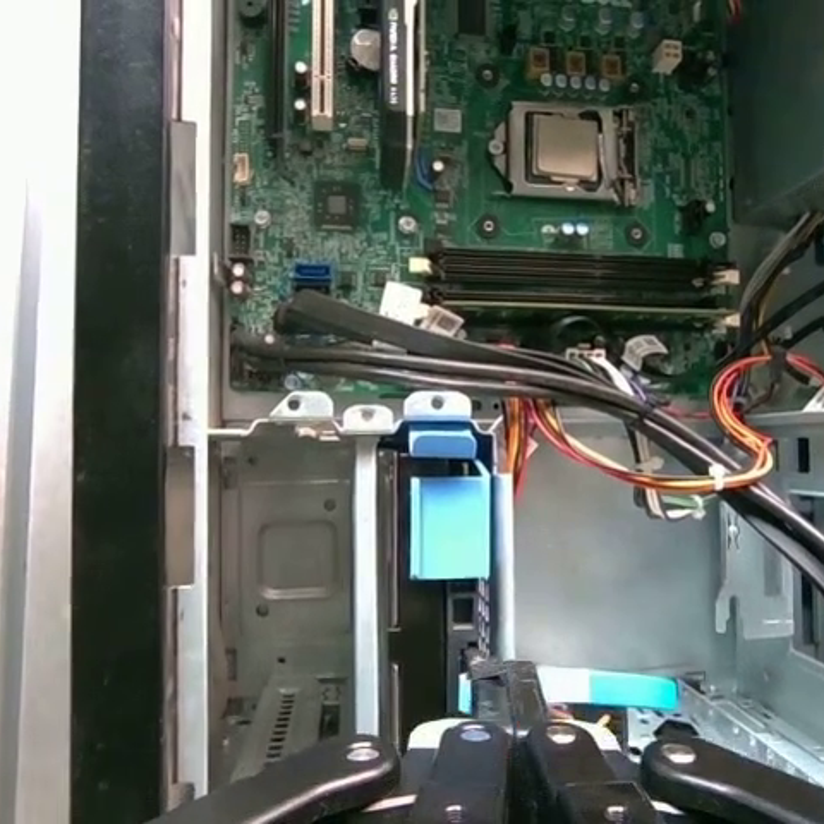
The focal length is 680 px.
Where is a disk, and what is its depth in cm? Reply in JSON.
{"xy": [426, 642], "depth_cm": 17.6}
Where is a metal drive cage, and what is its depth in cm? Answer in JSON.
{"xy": [285, 548], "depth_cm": 31.6}
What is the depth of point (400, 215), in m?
0.316
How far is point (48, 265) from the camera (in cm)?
30.8
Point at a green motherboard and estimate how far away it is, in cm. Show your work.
Pixel: (483, 103)
Edge pixels: (230, 195), (727, 195)
Span in the image = 727 - 230 = 497 px
Physical span ≈ 24.3 cm
Depth = focal length * physical span / span in the image = 680 * 24.3 / 497 = 33.2 cm
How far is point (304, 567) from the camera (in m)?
0.317
